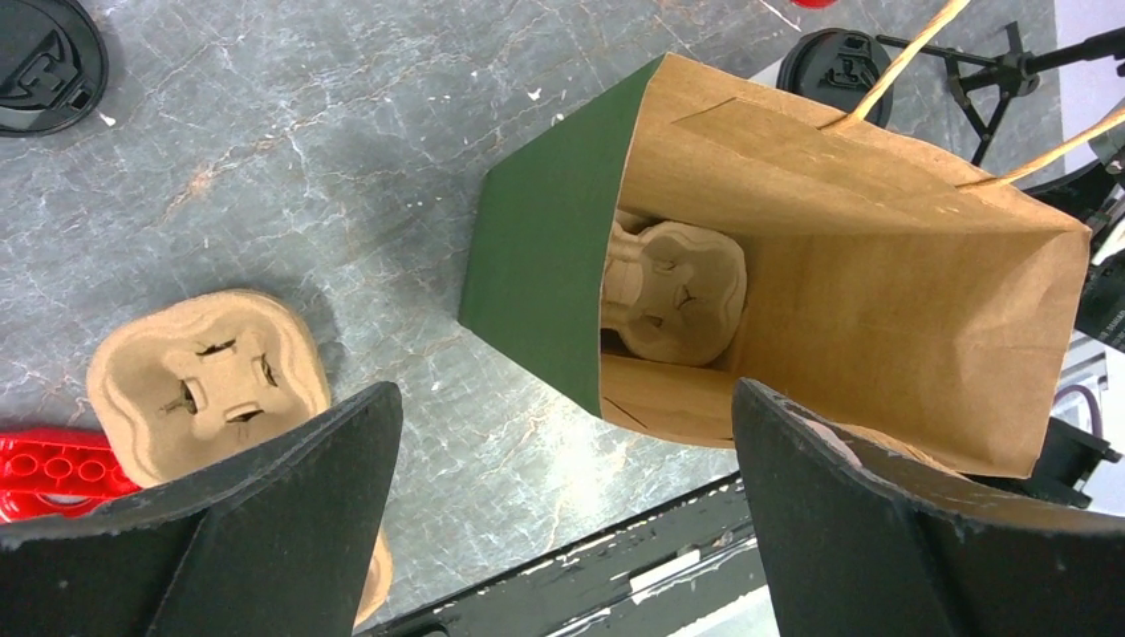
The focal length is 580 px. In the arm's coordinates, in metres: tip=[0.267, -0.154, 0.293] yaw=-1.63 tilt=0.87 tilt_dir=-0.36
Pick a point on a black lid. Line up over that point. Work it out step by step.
Black lid: pixel (52, 47)
Going straight down, the gripper lands at: (435, 322)
Offset right in the picture ≈ -0.211 m
Offset up in the picture ≈ 0.162 m
Picture right, in the arm's axes = (cos(yaw), sin(yaw)) = (cos(-1.63), sin(-1.63)) = (-0.059, -0.998)
Picture up, in the arm's axes = (-sin(yaw), cos(yaw)) = (0.998, -0.059)
Move = offset right × picture right + offset up × picture up = -0.211 × (-0.059, -0.998) + 0.162 × (0.998, -0.059) = (0.174, 0.201) m
New position = tip + move = (0.267, -0.154) + (0.174, 0.201) = (0.441, 0.047) m
Distance to move = √(0.174² + 0.201²) = 0.266 m
Lined up before moving (within 0.02 m)? 0.266 ≥ 0.02, so no
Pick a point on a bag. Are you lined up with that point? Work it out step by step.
Bag: pixel (916, 266)
Going straight down, the gripper lands at: (435, 322)
Offset right in the picture ≈ 0.231 m
Offset up in the picture ≈ 0.037 m
Picture right, in the arm's axes = (cos(yaw), sin(yaw)) = (cos(-1.63), sin(-1.63)) = (-0.059, -0.998)
Picture up, in the arm's axes = (-sin(yaw), cos(yaw)) = (0.998, -0.059)
Move = offset right × picture right + offset up × picture up = 0.231 × (-0.059, -0.998) + 0.037 × (0.998, -0.059) = (0.023, -0.233) m
New position = tip + move = (0.267, -0.154) + (0.023, -0.233) = (0.290, -0.387) m
Distance to move = √(0.023² + (-0.233)²) = 0.234 m
Lined up (within 0.02 m)? 0.234 ≥ 0.02, so no
